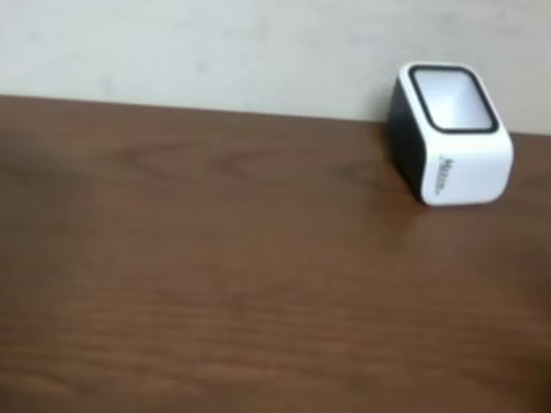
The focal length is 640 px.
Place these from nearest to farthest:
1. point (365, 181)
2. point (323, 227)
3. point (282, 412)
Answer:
point (282, 412)
point (323, 227)
point (365, 181)

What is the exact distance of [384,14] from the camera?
2.003 ft

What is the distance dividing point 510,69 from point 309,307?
0.368 metres

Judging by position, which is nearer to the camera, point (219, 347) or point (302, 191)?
point (219, 347)

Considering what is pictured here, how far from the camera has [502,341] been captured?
439mm

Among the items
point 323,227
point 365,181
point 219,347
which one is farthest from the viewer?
point 365,181

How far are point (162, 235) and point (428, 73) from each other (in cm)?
27.7

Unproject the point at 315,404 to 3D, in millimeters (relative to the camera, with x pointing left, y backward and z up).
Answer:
(-25, -379, -119)

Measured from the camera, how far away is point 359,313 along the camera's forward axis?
0.446 meters

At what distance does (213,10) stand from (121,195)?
0.657ft

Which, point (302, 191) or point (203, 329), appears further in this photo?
point (302, 191)

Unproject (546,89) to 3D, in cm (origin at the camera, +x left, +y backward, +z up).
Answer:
(-28.9, -66.6, 12.5)

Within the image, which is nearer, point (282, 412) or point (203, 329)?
point (282, 412)

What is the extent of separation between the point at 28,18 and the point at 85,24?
0.161 feet

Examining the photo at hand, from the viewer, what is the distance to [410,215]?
21.69 inches

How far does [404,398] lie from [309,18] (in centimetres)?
37.2

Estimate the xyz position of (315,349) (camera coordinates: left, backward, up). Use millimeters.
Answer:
(-27, -414, -93)

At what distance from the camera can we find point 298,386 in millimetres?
389

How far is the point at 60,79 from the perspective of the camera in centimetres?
63.0

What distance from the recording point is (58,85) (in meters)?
0.634

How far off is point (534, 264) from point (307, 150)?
0.232m

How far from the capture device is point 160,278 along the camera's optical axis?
45.0cm

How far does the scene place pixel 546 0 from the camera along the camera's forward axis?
61.1cm
